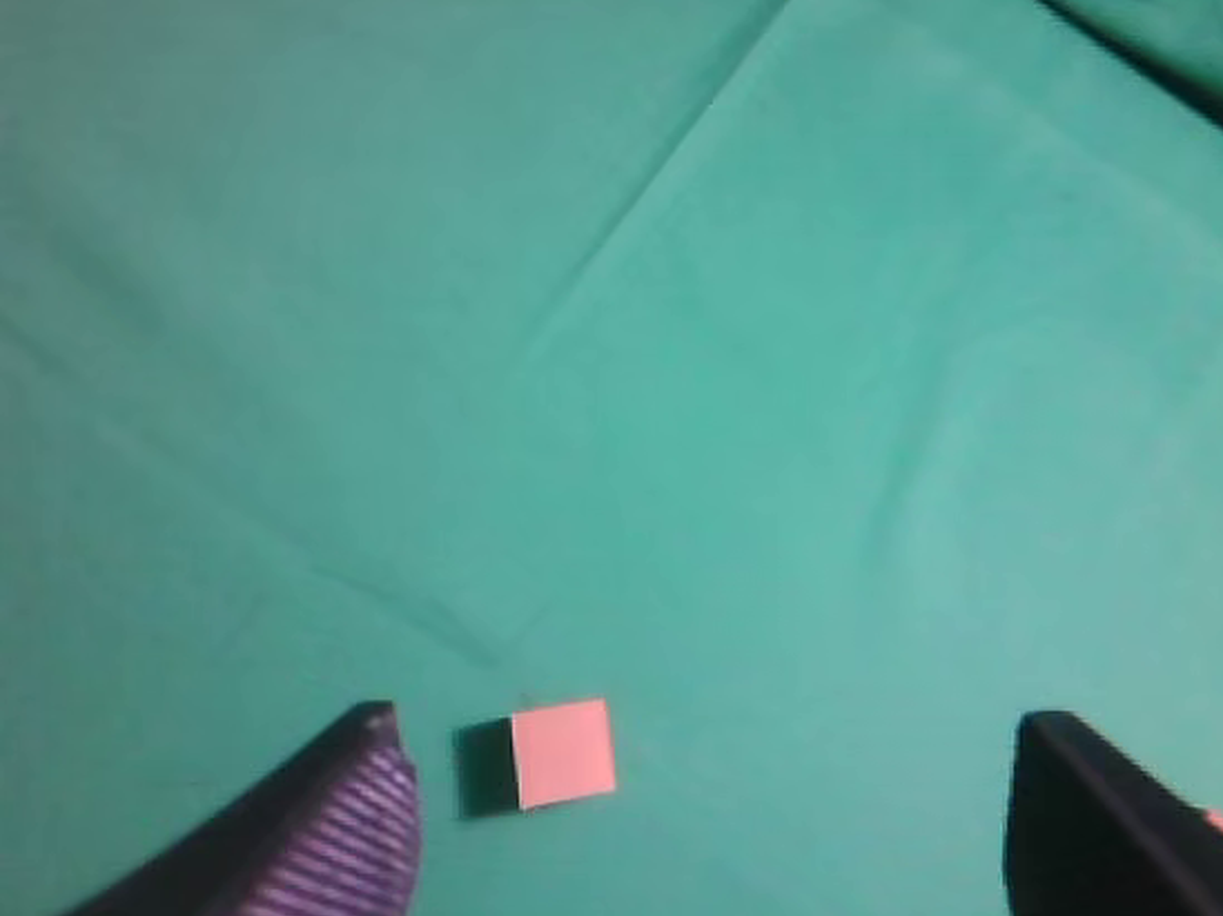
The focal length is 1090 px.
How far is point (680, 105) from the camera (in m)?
0.447
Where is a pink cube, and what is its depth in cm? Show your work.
Pixel: (562, 741)
Edge pixels: (515, 760), (610, 747)
Size in pixels = √((610 - 515)² + (760 - 747)²) = 96 px
True size ≈ 3.0 cm
Distance = focal length × true size / size in pixels = 1090 × 3.0 / 96 = 34.1 cm
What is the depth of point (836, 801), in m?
0.389
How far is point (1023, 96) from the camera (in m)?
0.474
